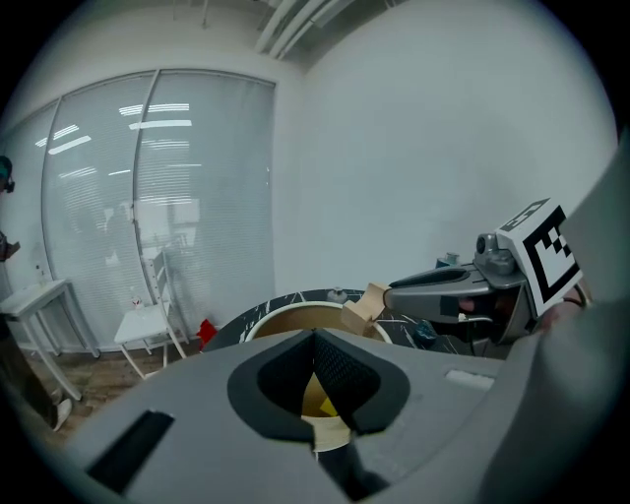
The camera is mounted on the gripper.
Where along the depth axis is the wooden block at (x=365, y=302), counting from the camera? Approximately 0.149 meters.
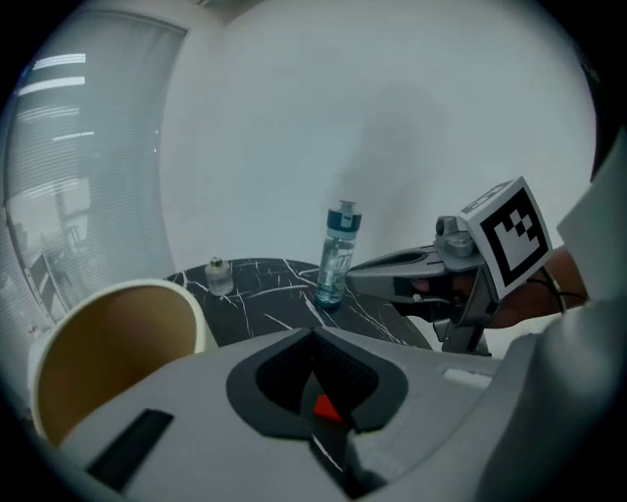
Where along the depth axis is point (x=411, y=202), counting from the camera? Approximately 0.451 meters.
